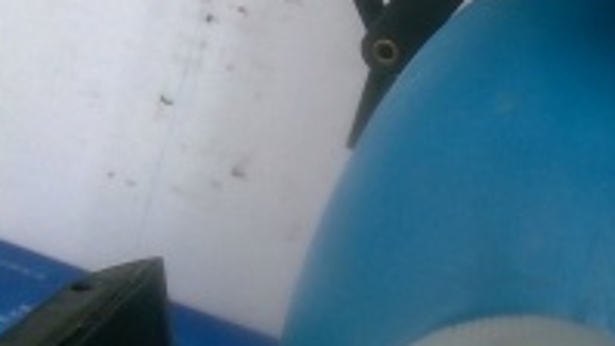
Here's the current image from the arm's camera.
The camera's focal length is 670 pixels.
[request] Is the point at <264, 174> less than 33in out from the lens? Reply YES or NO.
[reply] YES
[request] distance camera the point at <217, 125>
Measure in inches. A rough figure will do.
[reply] 14
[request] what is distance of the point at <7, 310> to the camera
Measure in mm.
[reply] 316
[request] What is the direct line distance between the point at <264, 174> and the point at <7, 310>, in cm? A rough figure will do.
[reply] 13
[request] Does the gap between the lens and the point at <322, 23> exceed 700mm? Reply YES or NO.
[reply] NO
